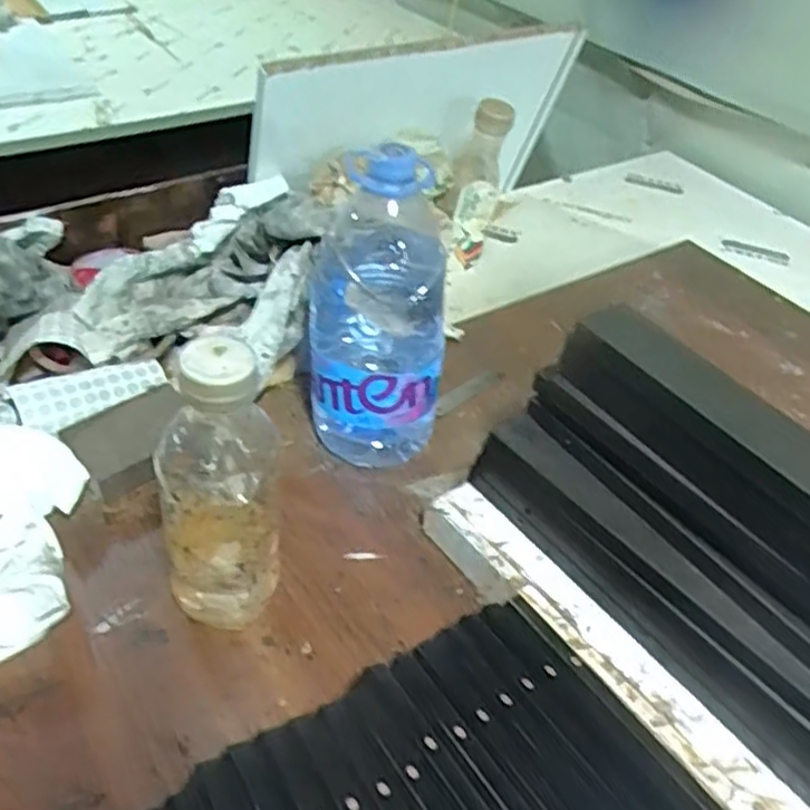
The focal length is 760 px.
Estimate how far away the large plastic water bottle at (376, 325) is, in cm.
57.7
